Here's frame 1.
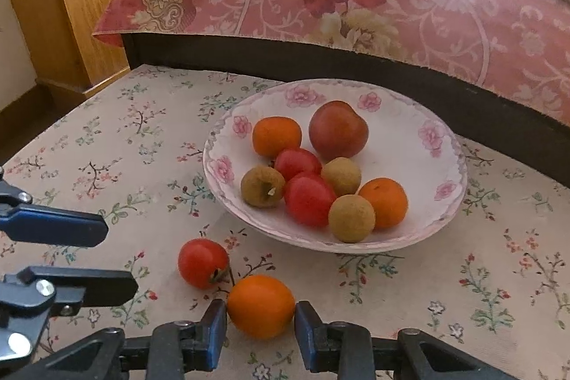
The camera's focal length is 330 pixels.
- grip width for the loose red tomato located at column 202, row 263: 27 millimeters
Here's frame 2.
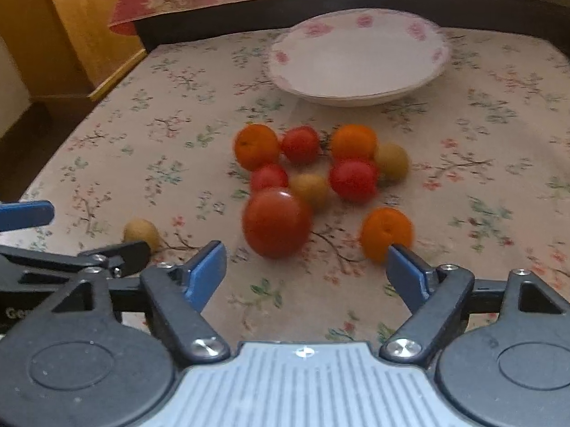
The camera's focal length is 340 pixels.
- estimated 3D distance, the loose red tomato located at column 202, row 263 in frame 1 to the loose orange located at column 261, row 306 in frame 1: 53 millimeters
